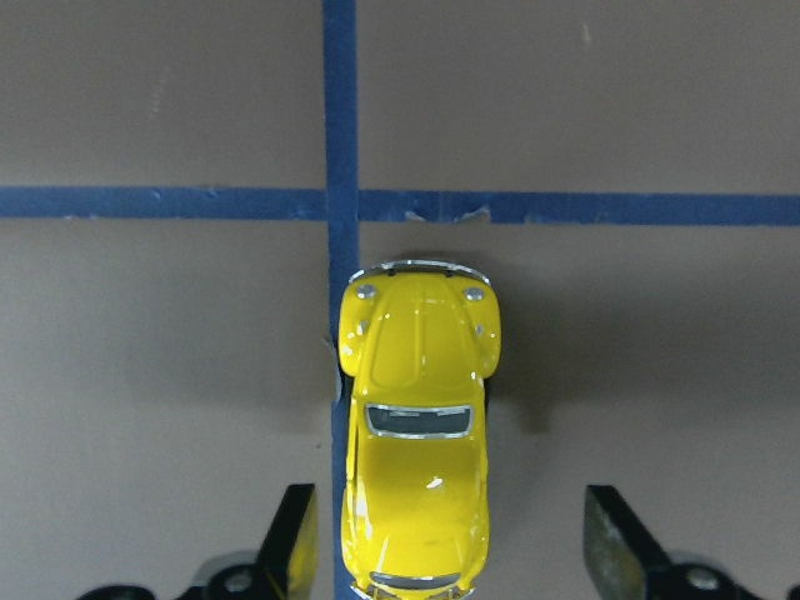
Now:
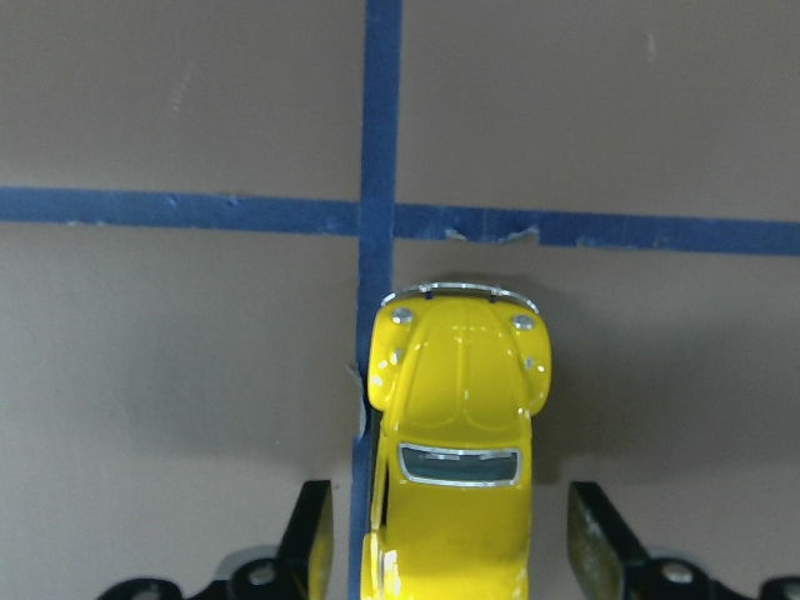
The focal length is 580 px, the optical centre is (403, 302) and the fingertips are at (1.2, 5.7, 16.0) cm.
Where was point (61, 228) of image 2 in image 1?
[59, 222]
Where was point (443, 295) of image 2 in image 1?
[403, 272]
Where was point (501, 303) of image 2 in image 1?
[456, 277]
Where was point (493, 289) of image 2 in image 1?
[448, 265]
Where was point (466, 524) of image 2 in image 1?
[427, 470]
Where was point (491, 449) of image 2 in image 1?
[447, 406]
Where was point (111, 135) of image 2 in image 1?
[98, 136]
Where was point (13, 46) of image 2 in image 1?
[4, 58]
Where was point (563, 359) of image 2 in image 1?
[518, 322]
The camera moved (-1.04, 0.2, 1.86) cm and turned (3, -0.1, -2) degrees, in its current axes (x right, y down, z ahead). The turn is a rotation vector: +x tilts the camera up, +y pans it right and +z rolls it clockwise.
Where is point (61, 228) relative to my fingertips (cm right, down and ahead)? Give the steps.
Match in image 1: (59, 222)
Lens distortion: small
Without the rotation = (59, 222) rotated by (-3, 0.1, 2) degrees = (65, 241)
Disparity in y = 241 - 228 = 13 px
Pixels from centre = 241 - 302 = -61 px
Depth = (focal length * move down - pixels from centre * move ahead) / disparity = (580 * 0.2 - (-61) * 1.86) / 13 = (116 - (-113.46)) / 13 = 229.46 / 13 = 17.7 cm
Right of the camera = (x - centre x) * depth / focal length = (61 - 403) * 17.7 / 580 = -10.4 cm
Down from the camera = (y - centre y) * depth / focal length = (228 - 302) * 17.7 / 580 = -2.3 cm
Offset = (right, down, depth) - fingertips = (-10.4, -2.3, 17.7) - (1.2, 5.7, 16.0) = (-11.6, -8.0, 1.7) cm
Between the fingers? no
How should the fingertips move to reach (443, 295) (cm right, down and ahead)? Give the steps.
Match in image 1: (403, 272)
Lens distortion: small
Without the rotation = (403, 272) rotated by (-3, 0.1, 2) degrees = (405, 302)
Disparity in x = 405 - 443 = -38 px
Pixels from centre = 405 - 403 = 2 px
Depth = (focal length * move right - pixels from centre * move ahead) / disparity = (580 * (-1.04) - 2 * 1.86) / (-38) = (-603.2 - 3.72) / (-38) = -606.92 / (-38) = 16.0 cm
Right of the camera = (x - centre x) * depth / focal length = (443 - 403) * 16.0 / 580 = 1.1 cm
Down from the camera = (y - centre y) * depth / focal length = (295 - 302) * 16.0 / 580 = -0.2 cm
Offset = (right, down, depth) - fingertips = (1.1, -0.2, 16.0) - (1.2, 5.7, 16.0) = (-0.1, -5.9, 0.0) cm
Between the fingers? no
